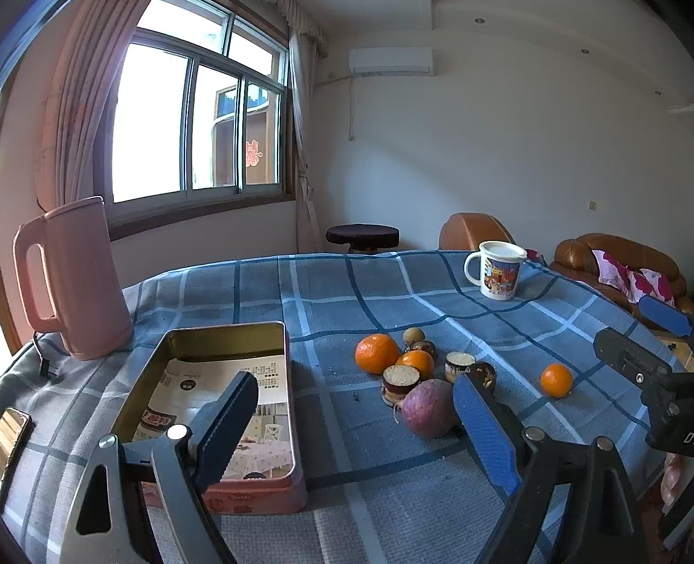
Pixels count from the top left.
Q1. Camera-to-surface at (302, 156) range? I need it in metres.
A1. Maybe 2.32 m.

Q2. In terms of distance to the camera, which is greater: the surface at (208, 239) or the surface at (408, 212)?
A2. The surface at (408, 212).

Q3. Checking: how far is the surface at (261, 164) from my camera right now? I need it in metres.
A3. About 2.11 m from the camera.

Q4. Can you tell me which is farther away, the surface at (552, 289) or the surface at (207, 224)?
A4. The farther one is the surface at (207, 224).

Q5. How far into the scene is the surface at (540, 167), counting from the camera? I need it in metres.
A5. Looks like 1.98 m.

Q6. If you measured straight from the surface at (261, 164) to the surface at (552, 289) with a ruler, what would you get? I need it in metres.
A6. Approximately 2.25 m.

